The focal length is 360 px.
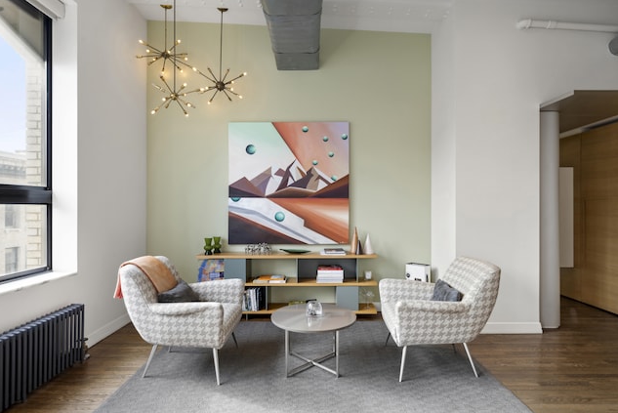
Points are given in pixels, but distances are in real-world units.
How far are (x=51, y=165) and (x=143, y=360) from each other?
1.87 m

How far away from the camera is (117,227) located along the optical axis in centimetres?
382

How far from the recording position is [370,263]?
177 inches

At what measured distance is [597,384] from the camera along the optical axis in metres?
2.67

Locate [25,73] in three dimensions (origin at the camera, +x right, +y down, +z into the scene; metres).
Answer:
(-2.31, -1.08, 2.96)

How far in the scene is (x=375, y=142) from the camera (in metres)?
4.50

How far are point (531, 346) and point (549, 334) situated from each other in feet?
1.62

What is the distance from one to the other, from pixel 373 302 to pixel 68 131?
368cm

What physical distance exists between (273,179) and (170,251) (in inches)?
61.4

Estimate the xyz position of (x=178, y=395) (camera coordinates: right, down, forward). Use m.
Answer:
(-0.90, 1.31, 2.49)

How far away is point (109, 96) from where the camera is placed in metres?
3.69

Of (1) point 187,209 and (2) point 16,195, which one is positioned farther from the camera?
(1) point 187,209

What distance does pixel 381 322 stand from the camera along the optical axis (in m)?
4.05

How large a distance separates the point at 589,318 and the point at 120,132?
5683mm

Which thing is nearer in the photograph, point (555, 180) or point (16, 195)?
point (16, 195)

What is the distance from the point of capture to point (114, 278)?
3.76 metres

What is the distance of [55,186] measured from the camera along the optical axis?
10.4 feet

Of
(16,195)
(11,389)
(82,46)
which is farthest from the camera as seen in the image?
(82,46)

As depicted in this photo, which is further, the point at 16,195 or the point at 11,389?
the point at 16,195

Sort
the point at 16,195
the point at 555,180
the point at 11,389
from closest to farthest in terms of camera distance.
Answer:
the point at 11,389 → the point at 16,195 → the point at 555,180

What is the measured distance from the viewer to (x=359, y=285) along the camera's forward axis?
412 centimetres

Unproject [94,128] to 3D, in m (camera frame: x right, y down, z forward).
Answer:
(-2.04, -0.74, 3.45)

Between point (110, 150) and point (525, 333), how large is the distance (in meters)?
4.65
